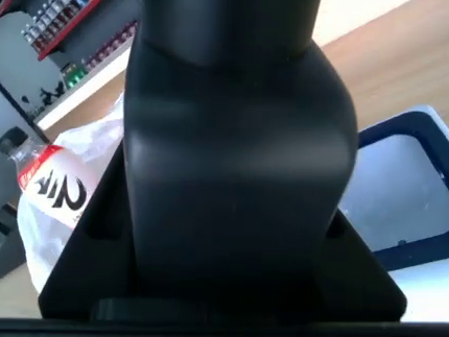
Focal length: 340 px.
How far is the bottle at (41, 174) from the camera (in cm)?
34.0
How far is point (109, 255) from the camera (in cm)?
7.7
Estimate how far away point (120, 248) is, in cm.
7.8
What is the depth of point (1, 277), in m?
0.743
